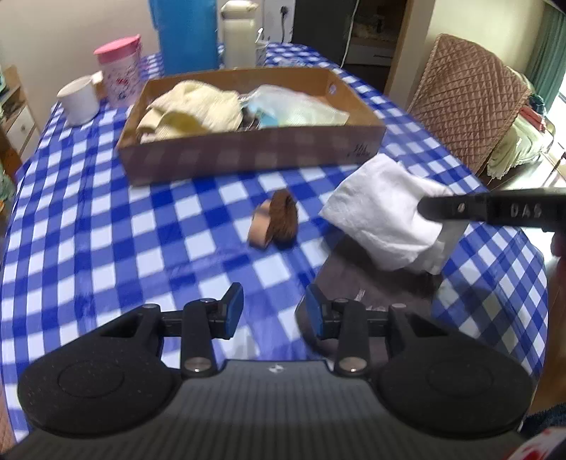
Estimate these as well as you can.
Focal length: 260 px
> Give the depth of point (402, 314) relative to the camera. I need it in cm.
about 8.4 centimetres
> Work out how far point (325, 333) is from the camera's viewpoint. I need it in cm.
about 9.6 centimetres
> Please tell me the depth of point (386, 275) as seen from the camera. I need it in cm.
about 23.9 centimetres
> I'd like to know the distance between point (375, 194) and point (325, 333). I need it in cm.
about 12.3 centimetres
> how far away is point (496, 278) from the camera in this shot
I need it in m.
about 0.254 metres
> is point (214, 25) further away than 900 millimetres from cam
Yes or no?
no
